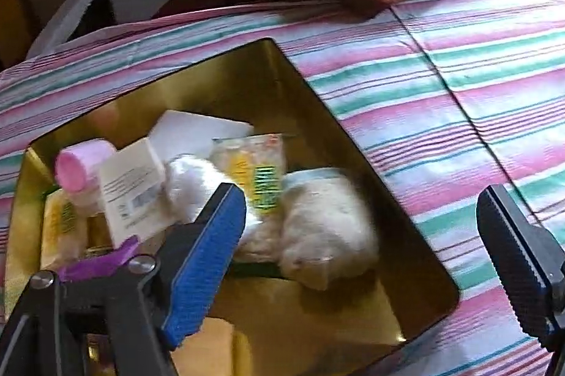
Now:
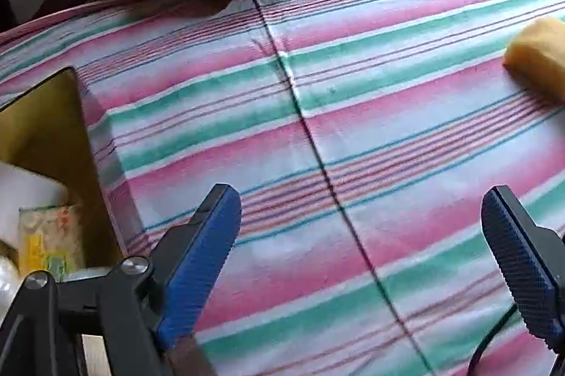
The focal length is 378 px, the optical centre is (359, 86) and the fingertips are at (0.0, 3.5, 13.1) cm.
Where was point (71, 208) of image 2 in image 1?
[279, 135]
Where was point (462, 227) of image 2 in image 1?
out of view
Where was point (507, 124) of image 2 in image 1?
out of view
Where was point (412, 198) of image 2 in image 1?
[531, 142]
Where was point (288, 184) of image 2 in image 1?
[447, 129]
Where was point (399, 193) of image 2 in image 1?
[522, 138]
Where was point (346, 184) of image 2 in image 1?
[487, 131]
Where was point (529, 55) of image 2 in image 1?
out of view
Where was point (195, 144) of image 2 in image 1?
[370, 104]
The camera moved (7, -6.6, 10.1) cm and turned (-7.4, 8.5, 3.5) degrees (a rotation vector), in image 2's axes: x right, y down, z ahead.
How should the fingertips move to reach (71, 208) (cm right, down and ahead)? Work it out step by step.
Match in image 1: (279, 135)
Lens distortion: too large to triangulate
Depth by eye ≈ 16.4 cm
Right of the camera ≈ -16.8 cm
Down from the camera ≈ 7.1 cm
Offset = (right, down, depth) − fingertips = (-16.8, 7.1, 16.4) − (0.0, 3.5, 13.1) = (-16.8, 3.6, 3.3) cm
Would closing now pinch that exact spot? no
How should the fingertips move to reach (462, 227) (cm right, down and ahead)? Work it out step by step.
Match in image 1: out of view, so can't triangulate
Depth by eye ≈ 19.8 cm
Right of the camera ≈ 5.8 cm
Down from the camera ≈ 8.0 cm
Offset = (right, down, depth) − fingertips = (5.8, 8.0, 19.8) − (0.0, 3.5, 13.1) = (5.8, 4.5, 6.7) cm
Would closing now pinch that exact spot? no
